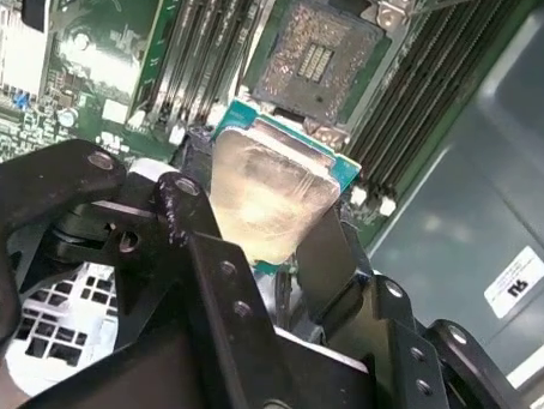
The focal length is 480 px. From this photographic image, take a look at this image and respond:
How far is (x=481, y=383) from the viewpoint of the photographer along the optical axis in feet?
0.337

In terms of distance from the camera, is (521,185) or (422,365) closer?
(422,365)

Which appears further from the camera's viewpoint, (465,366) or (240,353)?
(465,366)

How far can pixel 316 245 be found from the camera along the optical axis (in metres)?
0.150

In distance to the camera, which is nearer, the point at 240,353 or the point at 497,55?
the point at 240,353

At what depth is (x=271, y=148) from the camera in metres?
0.140

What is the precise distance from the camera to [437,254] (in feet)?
0.868

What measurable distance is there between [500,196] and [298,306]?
192 millimetres

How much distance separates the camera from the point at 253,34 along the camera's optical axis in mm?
251

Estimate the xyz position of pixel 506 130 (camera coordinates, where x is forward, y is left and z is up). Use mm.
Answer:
(247, -116, 37)

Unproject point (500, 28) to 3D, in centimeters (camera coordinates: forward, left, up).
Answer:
(25.8, -11.8, 9.1)

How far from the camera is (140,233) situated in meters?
0.104

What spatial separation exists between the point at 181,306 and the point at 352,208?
24.1cm

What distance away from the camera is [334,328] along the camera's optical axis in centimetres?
12.2

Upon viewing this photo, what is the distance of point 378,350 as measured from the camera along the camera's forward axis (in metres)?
0.097

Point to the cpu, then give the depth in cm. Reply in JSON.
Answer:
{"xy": [264, 190], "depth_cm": 14.6}

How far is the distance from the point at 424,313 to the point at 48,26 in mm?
225

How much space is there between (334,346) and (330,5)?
187mm
